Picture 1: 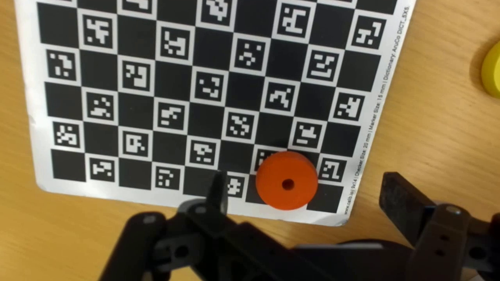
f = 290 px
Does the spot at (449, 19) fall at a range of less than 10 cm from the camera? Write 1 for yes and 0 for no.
0
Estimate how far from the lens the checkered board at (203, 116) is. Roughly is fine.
16 cm
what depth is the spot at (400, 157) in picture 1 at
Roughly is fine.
18 cm
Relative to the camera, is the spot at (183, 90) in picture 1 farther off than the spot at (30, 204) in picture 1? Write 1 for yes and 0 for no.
0
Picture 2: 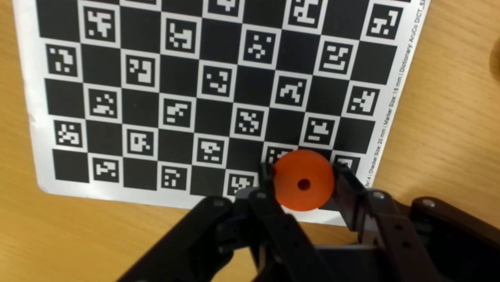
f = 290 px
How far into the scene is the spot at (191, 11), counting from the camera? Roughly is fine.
14 cm
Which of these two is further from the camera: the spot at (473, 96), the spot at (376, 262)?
the spot at (473, 96)
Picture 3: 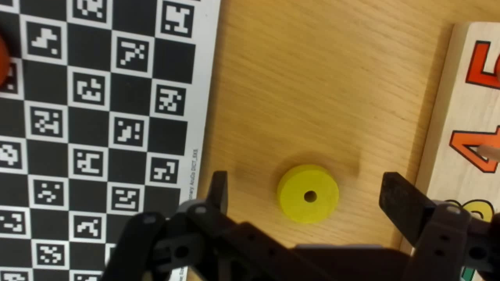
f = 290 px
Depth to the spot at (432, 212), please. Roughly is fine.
12 cm
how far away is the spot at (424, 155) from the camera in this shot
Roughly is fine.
17 cm
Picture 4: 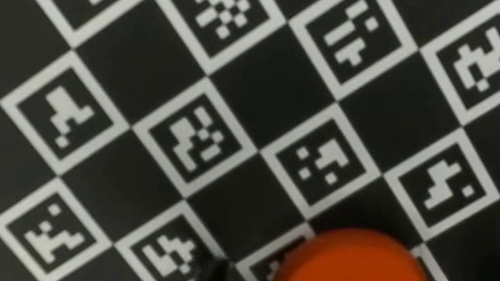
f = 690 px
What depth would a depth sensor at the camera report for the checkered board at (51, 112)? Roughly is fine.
15 cm
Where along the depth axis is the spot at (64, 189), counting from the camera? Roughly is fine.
15 cm
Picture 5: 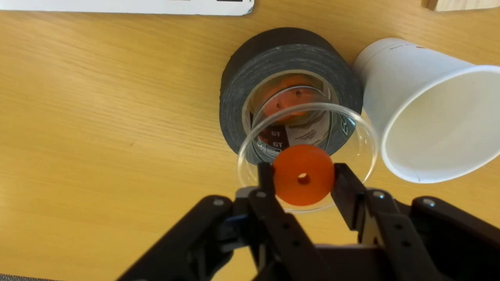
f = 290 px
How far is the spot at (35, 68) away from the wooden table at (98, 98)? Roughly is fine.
5 cm
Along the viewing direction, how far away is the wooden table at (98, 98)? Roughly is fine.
27 cm
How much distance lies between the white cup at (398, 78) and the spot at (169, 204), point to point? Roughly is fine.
29 cm
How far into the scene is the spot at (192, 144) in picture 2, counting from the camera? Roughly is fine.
16 cm
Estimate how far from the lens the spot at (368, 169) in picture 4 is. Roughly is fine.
15 cm
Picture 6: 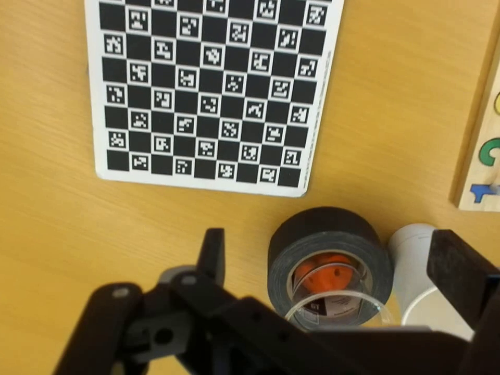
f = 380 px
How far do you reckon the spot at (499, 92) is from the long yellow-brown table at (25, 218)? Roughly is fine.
47 cm
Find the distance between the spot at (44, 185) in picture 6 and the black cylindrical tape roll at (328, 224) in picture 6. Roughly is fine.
29 cm
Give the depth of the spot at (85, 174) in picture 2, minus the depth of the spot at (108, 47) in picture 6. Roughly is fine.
-14 cm
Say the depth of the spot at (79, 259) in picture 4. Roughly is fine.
16 cm
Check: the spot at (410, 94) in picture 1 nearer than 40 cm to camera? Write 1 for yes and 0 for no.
1
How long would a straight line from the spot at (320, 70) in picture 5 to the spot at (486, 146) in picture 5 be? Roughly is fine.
13 cm
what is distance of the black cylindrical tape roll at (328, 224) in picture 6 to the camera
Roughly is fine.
35 cm
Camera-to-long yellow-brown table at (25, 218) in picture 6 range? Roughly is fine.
41 cm
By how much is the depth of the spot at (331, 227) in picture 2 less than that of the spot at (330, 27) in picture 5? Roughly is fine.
5 cm
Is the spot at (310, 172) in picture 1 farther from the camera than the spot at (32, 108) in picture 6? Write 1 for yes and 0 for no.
0
